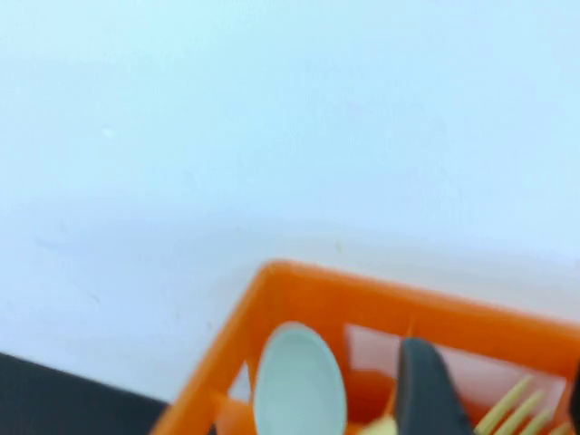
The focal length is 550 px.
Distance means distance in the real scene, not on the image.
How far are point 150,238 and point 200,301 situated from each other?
5.1cm

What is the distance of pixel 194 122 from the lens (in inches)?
10.71

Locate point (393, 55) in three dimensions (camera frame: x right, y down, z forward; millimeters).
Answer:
(42, -70, 221)

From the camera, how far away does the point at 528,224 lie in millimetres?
240

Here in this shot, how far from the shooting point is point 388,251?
0.896ft

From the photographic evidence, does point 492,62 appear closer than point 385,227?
Yes

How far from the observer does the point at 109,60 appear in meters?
0.269

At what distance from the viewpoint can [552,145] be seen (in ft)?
0.717

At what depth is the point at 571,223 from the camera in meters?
0.233

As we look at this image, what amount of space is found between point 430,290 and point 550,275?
5.4 cm

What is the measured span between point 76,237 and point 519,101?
267 millimetres

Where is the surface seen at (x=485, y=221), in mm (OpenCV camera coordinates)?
(88, -4, 247)

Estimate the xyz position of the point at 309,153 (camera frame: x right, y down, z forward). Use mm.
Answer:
(10, -36, 259)

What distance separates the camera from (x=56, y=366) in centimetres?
42.5

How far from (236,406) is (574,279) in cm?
15.8

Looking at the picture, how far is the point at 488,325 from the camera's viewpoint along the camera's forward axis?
249mm

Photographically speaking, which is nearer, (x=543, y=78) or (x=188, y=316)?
(x=543, y=78)

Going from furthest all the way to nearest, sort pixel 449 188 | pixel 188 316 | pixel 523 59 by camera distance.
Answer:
pixel 188 316, pixel 449 188, pixel 523 59

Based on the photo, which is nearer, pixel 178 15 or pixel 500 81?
pixel 500 81

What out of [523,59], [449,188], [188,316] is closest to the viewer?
[523,59]

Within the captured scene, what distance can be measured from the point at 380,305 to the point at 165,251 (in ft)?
0.446

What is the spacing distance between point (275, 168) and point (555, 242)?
0.130m

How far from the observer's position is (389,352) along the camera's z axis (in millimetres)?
306
